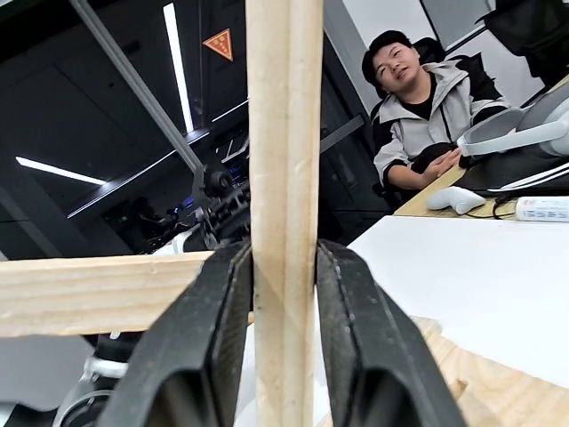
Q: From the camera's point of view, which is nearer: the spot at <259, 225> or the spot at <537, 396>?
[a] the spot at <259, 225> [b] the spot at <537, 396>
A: [a] the spot at <259, 225>
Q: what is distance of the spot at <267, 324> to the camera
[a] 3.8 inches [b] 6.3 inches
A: [a] 3.8 inches
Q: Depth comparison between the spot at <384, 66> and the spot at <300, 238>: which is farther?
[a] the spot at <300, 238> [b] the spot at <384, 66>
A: [b] the spot at <384, 66>
